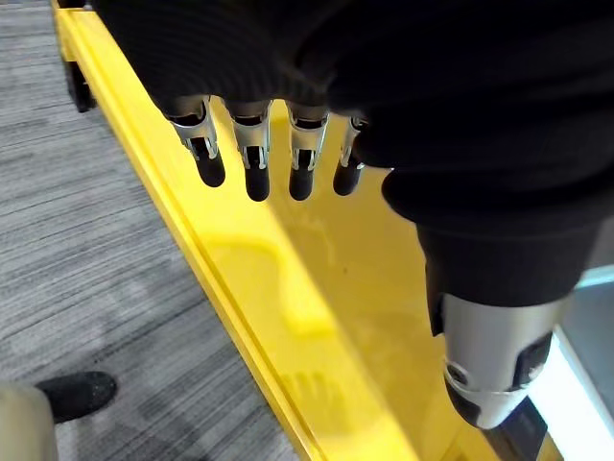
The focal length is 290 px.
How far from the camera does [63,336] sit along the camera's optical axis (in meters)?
0.484

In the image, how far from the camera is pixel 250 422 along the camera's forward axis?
551 millimetres

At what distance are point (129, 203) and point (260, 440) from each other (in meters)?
0.525

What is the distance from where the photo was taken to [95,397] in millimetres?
469

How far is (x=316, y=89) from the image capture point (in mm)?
69

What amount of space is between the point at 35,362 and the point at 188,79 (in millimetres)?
602

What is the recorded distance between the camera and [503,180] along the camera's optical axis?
0.159 ft

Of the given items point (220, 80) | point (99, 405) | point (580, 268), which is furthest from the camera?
point (99, 405)

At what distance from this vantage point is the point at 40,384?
447 millimetres

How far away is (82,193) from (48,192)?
0.050 metres

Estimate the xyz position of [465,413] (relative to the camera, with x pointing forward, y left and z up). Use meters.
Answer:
(0.104, -0.054, -0.062)

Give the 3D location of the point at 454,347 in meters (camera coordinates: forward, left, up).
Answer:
(0.091, -0.044, -0.034)

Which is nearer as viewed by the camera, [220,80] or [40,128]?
[220,80]

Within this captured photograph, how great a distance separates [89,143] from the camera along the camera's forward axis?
0.592 metres

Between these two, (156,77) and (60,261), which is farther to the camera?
(60,261)

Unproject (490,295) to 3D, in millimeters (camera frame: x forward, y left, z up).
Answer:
(68, -41, -13)

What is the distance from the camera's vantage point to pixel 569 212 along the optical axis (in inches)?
1.79

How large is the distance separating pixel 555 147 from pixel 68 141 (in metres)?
0.766

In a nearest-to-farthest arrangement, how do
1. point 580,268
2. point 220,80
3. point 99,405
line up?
point 580,268 < point 220,80 < point 99,405

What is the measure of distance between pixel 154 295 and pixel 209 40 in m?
0.577

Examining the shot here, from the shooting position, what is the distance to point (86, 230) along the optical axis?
1.775ft

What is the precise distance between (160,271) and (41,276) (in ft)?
0.589
